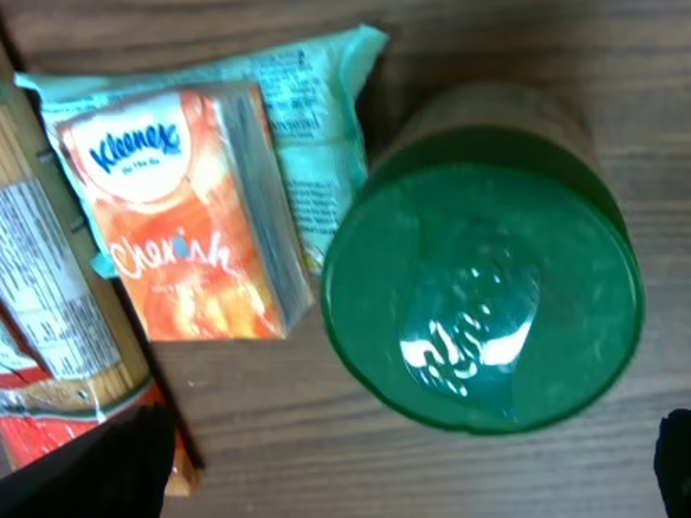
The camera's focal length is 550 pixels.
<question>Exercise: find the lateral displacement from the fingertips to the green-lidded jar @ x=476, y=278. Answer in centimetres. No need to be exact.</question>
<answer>1 centimetre right or so.</answer>
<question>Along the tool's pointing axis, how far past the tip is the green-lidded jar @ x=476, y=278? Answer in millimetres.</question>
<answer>The green-lidded jar @ x=476, y=278 is 22 millimetres ahead.</answer>
